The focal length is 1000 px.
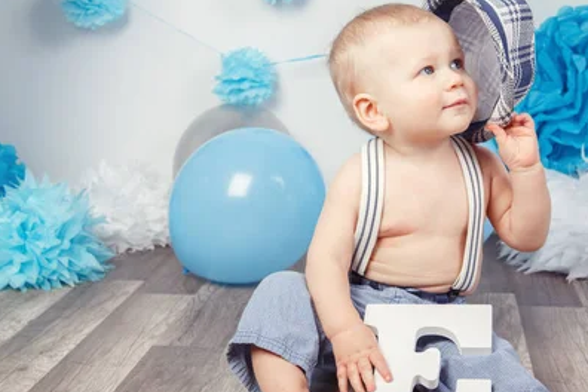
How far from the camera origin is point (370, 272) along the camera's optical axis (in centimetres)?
157

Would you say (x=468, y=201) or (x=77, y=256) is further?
(x=77, y=256)

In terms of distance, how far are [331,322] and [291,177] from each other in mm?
619

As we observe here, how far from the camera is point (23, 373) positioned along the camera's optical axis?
165cm

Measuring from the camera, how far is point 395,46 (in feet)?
4.74

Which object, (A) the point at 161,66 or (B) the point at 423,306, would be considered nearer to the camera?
(B) the point at 423,306

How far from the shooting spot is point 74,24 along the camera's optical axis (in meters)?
2.63

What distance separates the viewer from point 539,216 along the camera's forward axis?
152 centimetres

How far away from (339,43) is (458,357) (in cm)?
50

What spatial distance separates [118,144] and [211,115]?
0.34 metres

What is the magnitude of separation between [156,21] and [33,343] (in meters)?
1.10

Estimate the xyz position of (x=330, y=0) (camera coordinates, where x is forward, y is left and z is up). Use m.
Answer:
(2.54, -0.09, 0.49)

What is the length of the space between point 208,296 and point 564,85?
93 cm

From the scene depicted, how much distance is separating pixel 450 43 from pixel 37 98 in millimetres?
1546

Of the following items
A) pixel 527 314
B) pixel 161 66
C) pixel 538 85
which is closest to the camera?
pixel 527 314

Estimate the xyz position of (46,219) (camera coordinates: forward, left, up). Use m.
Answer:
(2.13, 0.52, -0.05)

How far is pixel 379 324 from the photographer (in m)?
1.44

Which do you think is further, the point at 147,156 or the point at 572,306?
the point at 147,156

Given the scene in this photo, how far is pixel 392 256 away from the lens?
1.56 m

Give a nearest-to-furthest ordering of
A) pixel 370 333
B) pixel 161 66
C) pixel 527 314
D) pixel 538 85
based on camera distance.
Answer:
pixel 370 333
pixel 527 314
pixel 538 85
pixel 161 66

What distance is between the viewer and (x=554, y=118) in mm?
2196

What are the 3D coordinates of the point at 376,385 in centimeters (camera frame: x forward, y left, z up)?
(136, -11, -26)

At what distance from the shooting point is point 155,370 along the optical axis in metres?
1.64
